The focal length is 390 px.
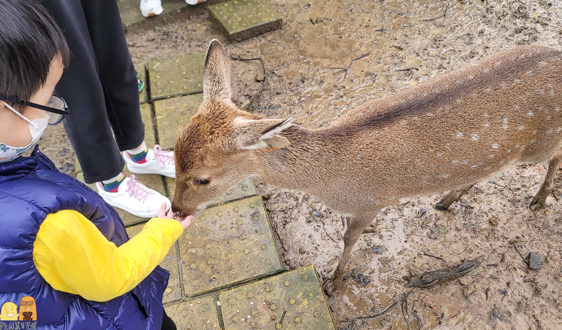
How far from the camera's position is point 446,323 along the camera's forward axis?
266 centimetres

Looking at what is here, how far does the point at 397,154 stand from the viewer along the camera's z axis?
2.44 m

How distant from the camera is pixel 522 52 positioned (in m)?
2.65

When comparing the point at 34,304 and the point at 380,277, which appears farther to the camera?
the point at 380,277

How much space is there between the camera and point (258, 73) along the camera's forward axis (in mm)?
4592

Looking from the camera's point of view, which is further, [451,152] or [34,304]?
[451,152]

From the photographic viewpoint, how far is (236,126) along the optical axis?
213cm

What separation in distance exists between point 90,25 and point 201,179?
4.12 ft

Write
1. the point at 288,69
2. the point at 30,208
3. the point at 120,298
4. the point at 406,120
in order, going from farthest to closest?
the point at 288,69 > the point at 406,120 > the point at 120,298 > the point at 30,208

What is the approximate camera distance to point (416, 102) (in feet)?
8.07

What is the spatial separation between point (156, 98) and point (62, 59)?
9.00 feet

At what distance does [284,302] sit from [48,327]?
156 centimetres

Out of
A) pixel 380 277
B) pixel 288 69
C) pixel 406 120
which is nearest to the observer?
pixel 406 120

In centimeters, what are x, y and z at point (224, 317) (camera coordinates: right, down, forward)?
(-37, 101, 255)

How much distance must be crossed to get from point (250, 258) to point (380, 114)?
1.40 metres

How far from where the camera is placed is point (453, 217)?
10.7 feet

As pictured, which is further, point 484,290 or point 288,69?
point 288,69

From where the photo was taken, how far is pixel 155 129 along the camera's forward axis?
12.9 feet

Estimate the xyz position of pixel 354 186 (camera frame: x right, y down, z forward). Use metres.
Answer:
(0.47, 0.14, 2.48)

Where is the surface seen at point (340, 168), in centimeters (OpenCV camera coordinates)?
(37, 2, 245)

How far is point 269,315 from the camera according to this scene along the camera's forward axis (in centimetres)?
255

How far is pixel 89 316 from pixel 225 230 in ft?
5.43

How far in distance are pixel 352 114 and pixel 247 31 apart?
2.73 m
